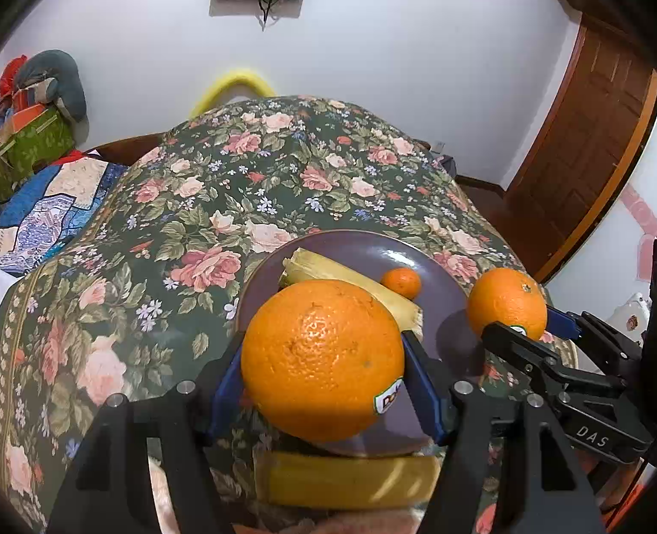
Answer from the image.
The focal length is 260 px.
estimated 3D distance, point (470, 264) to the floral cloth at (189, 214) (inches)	12.5
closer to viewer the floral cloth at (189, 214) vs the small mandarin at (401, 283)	small mandarin
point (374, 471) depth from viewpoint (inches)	4.3
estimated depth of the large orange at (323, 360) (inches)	3.2
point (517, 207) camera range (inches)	68.3
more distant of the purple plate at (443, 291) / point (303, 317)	purple plate at (443, 291)
